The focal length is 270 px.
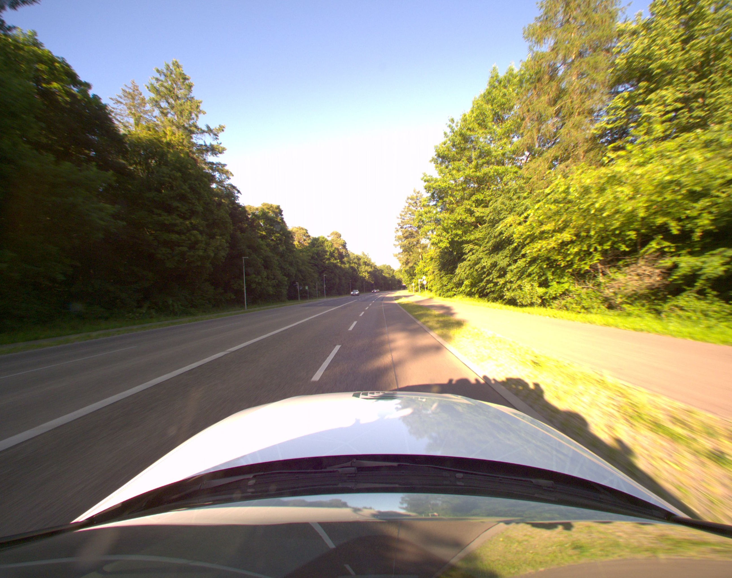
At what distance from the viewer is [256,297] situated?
3626cm

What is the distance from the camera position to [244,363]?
240 inches

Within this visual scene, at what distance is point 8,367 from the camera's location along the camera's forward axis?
625 cm

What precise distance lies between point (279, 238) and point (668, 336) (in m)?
44.4

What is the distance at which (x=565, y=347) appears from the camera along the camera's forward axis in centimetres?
653

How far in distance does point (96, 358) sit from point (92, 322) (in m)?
12.0

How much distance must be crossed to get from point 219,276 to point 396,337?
2747 cm

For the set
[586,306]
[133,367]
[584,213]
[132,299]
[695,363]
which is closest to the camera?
[695,363]

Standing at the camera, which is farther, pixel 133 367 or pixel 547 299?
pixel 547 299

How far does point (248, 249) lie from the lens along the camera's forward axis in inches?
1246

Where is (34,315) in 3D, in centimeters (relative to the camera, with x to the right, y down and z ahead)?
(-1507, 124, 1226)

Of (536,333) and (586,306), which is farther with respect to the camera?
(586,306)

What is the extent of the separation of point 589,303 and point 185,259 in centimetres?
2518

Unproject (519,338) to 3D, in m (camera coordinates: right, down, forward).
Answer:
(4.32, 1.47, 7.99)

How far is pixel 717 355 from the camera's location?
5.33 metres

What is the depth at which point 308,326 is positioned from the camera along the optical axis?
12.0 meters

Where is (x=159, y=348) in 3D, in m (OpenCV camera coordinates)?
(-6.29, 1.77, 8.12)

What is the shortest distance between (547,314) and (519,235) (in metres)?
5.03

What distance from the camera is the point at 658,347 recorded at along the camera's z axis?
20.2 ft

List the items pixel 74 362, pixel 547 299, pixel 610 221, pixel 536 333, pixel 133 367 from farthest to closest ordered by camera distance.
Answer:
pixel 547 299
pixel 610 221
pixel 536 333
pixel 74 362
pixel 133 367

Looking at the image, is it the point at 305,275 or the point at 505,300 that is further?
the point at 305,275

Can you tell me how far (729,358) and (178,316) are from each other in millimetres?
27065

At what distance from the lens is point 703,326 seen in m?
7.61
